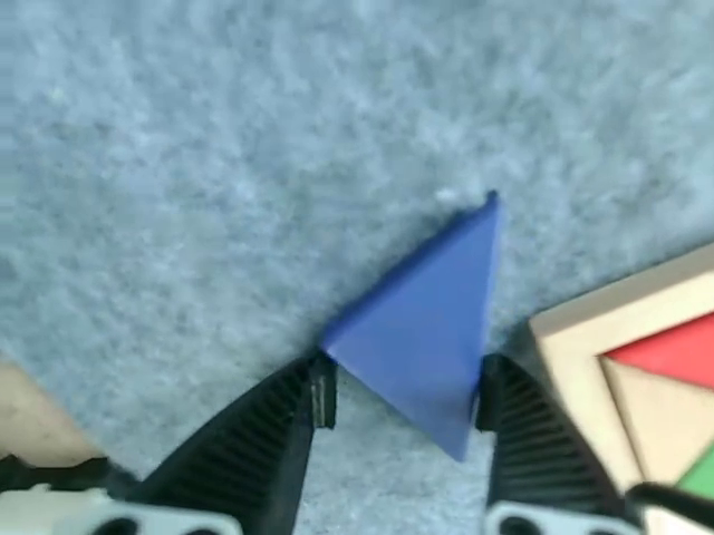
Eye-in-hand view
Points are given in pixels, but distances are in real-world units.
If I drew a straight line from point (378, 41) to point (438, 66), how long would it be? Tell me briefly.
distance from point (378, 41) to point (438, 66) is roughly 1.1 cm
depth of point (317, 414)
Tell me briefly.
The camera is separated from point (317, 414) by 11.0 cm.
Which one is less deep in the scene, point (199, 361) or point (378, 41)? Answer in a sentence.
Of the two, point (199, 361) and point (378, 41), the one nearest the camera is point (378, 41).
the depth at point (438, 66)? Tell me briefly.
Looking through the camera, point (438, 66) is about 8.5 cm away.
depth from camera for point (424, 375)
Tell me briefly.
Point (424, 375) sits 11.2 cm from the camera.
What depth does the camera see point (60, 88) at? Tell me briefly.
From the lens, point (60, 88) is about 8.9 cm away.
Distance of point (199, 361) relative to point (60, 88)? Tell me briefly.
The straight-line distance between point (60, 88) and point (199, 361) is 6.2 cm.
